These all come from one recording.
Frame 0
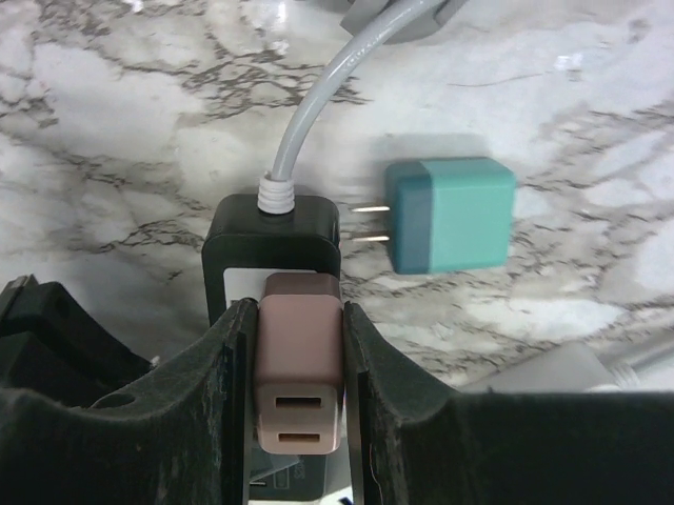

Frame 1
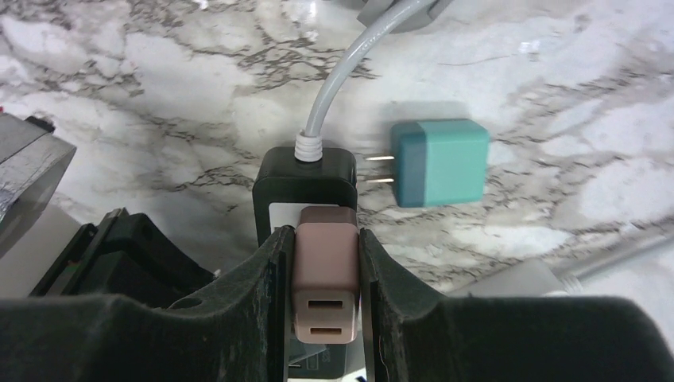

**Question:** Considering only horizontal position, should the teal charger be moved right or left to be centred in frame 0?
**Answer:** left

